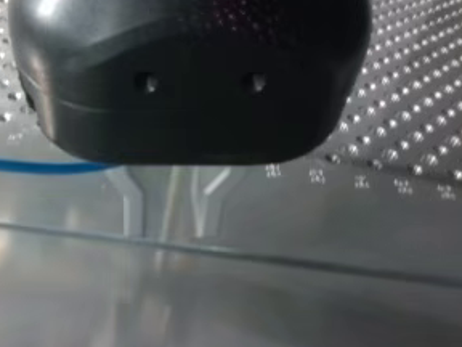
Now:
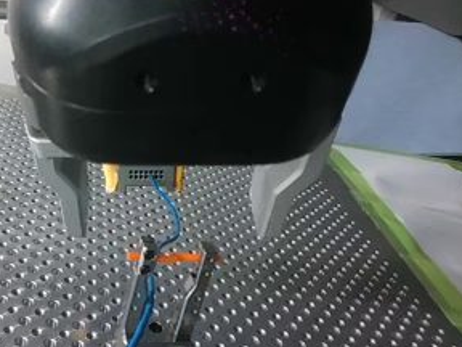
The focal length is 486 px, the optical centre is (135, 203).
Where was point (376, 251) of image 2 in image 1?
out of view
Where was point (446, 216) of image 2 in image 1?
out of view
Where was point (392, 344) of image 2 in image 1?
out of view
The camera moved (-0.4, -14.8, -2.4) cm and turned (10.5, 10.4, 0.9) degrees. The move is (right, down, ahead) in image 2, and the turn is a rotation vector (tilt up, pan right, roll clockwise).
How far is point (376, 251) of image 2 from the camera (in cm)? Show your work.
In image 1: out of view, so can't triangulate
Estimated depth ~ 55.2 cm
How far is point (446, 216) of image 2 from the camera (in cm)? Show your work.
In image 1: out of view, so can't triangulate
Estimated depth ~ 68.0 cm
